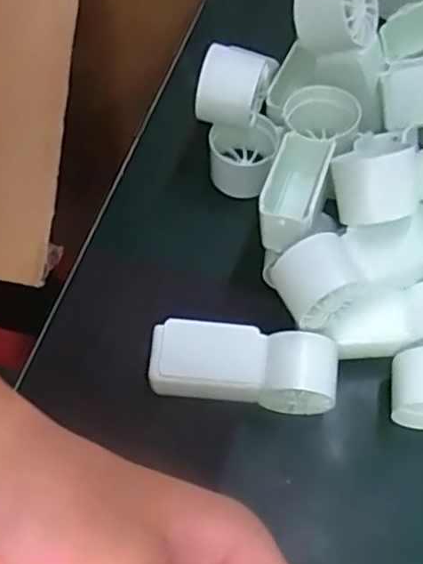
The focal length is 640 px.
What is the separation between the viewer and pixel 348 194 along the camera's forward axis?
1.034 ft

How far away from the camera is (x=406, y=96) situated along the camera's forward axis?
1.227 feet

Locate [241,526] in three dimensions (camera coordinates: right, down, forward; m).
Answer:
(0.010, 0.080, 0.200)

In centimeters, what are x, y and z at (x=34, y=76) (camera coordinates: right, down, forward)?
(-8.6, -9.9, 33.6)

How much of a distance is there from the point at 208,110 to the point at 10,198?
119 millimetres

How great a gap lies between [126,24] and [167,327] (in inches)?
9.70

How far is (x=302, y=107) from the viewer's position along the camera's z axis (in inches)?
14.88

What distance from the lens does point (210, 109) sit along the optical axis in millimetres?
374

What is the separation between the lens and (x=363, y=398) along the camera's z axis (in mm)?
342

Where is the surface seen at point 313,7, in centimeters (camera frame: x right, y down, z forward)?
(5.9, -15.3, 38.5)

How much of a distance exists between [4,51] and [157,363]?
171mm

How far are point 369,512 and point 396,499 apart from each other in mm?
16

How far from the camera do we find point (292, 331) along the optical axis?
1.040 feet

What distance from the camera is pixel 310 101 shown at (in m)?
0.372

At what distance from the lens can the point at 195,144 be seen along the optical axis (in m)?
0.394

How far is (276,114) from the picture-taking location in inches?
15.87
